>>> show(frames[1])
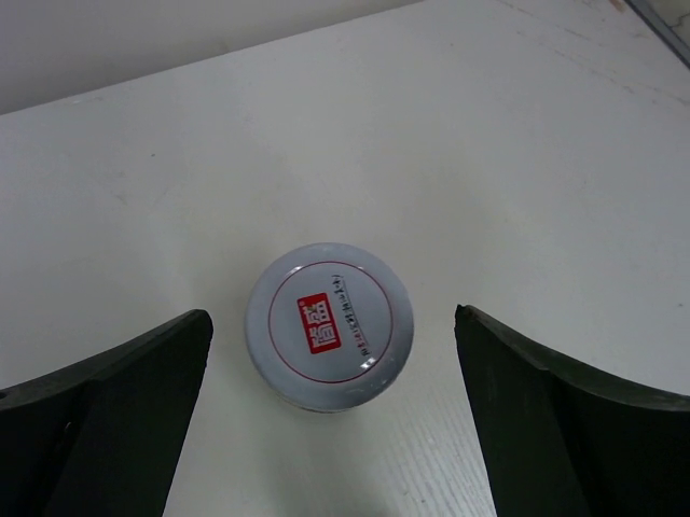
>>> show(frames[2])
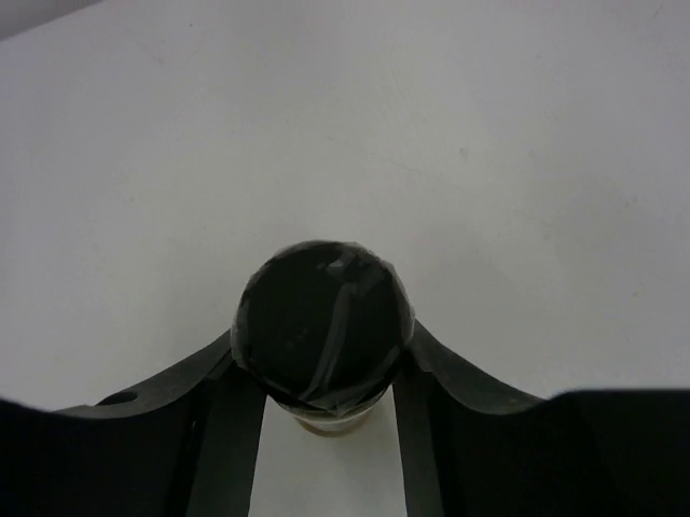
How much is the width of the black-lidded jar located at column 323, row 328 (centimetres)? about 4.0 cm
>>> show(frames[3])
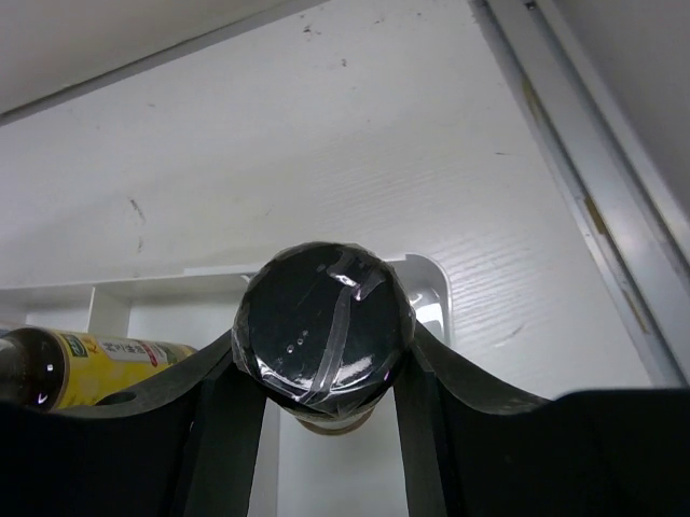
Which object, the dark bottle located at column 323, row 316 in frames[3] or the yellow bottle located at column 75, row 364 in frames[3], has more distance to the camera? the yellow bottle
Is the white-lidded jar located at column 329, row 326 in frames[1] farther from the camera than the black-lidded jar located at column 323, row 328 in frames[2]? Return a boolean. true
